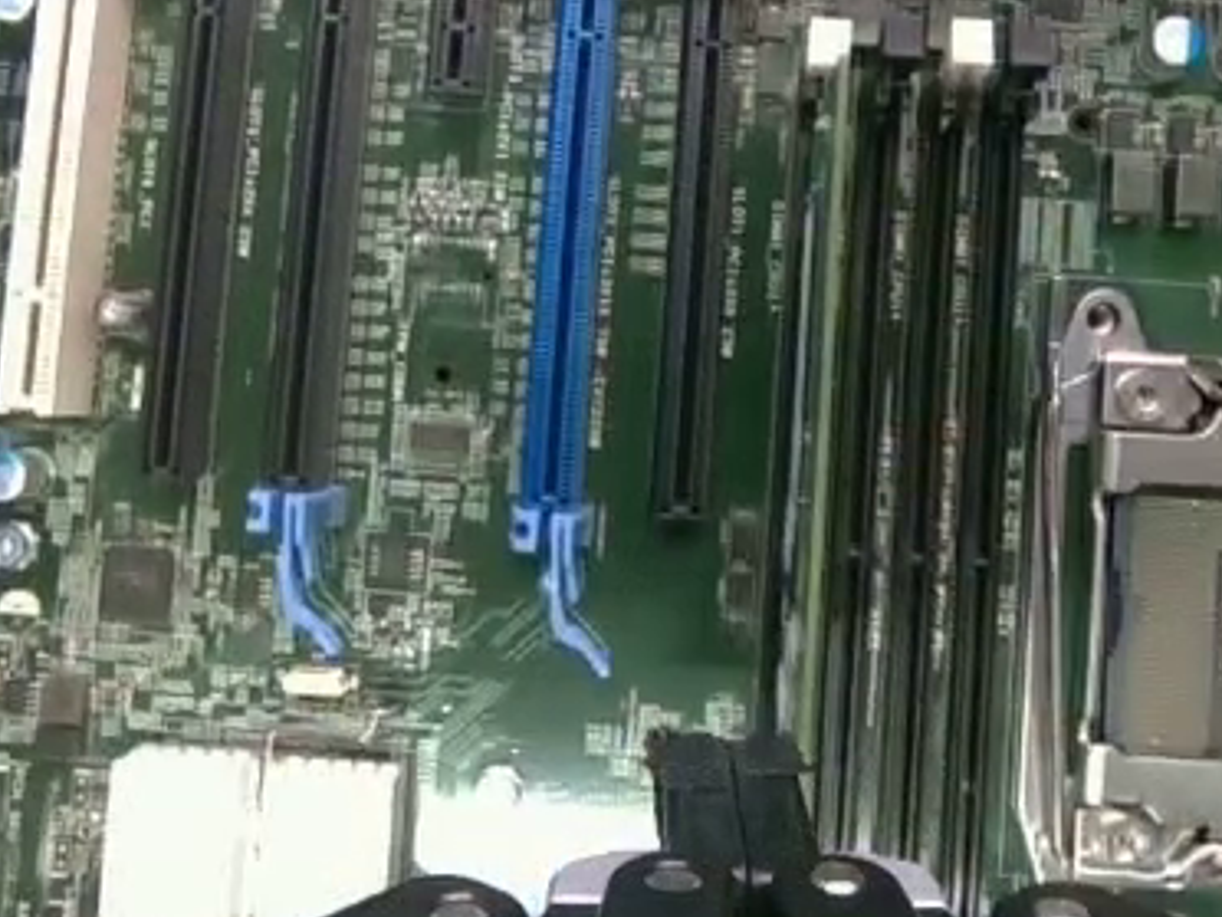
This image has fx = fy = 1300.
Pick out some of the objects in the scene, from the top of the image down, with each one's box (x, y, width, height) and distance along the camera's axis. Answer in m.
- black PCIe slot: [811, 66, 92, 782]; 0.204 m
- black PCIe slot: [874, 79, 92, 779]; 0.209 m

